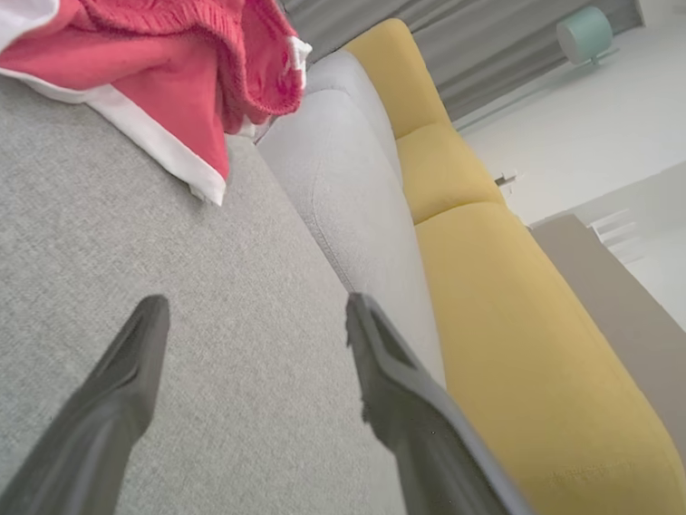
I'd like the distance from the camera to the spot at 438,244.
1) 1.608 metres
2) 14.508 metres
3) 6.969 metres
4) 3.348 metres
1)
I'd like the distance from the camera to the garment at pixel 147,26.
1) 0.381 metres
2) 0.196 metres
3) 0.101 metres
2)
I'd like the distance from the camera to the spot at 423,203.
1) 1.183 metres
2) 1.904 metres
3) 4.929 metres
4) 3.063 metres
2)
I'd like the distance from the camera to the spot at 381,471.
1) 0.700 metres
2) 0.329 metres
2)
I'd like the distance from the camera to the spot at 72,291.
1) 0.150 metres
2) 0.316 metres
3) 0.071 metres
1)
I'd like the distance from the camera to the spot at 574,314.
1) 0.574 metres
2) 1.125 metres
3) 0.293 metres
2)
